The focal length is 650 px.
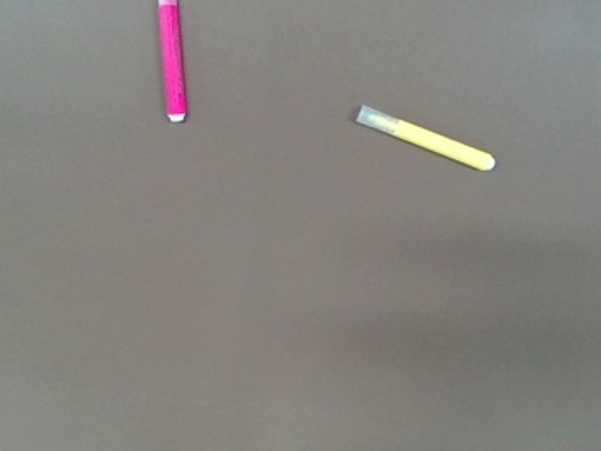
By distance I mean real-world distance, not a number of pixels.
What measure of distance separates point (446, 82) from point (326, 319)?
248mm

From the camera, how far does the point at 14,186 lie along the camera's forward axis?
22.97 inches

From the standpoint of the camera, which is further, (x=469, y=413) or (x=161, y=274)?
(x=469, y=413)

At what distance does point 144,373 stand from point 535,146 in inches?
17.07

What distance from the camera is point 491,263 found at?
0.631m

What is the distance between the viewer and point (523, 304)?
0.643 m

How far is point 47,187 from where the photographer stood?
58.6 centimetres

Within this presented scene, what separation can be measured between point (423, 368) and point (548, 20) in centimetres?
34.4

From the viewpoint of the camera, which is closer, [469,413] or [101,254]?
[101,254]

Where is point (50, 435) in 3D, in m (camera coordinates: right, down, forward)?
(-0.259, 0.217, 0.650)

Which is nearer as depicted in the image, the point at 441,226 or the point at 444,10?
the point at 444,10

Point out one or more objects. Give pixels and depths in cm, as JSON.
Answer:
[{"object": "yellow pen", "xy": [426, 141], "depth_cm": 58.9}]

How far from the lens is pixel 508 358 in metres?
0.658

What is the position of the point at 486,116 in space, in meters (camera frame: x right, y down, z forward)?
(0.167, -0.099, 0.595)

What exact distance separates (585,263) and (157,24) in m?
0.458

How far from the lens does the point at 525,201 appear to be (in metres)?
0.617

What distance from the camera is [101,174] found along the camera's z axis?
58.6cm

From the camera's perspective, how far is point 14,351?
0.625 meters
